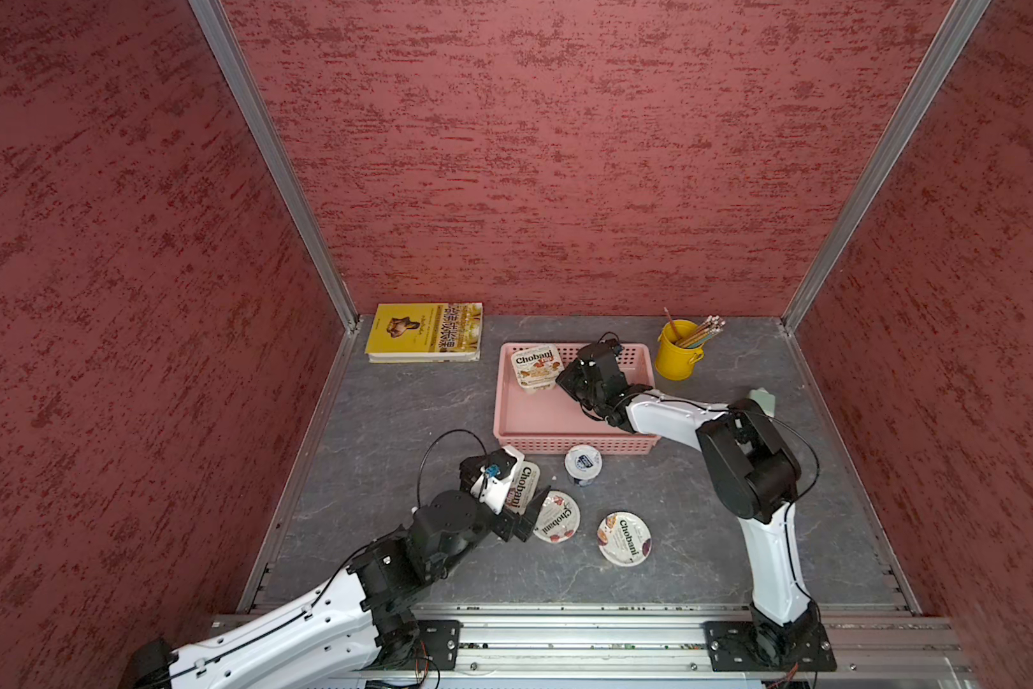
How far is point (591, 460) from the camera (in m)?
0.905
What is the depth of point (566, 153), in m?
0.913
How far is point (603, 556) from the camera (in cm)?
79.8
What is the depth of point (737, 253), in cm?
111.1
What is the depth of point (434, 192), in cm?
98.2
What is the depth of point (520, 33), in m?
0.756
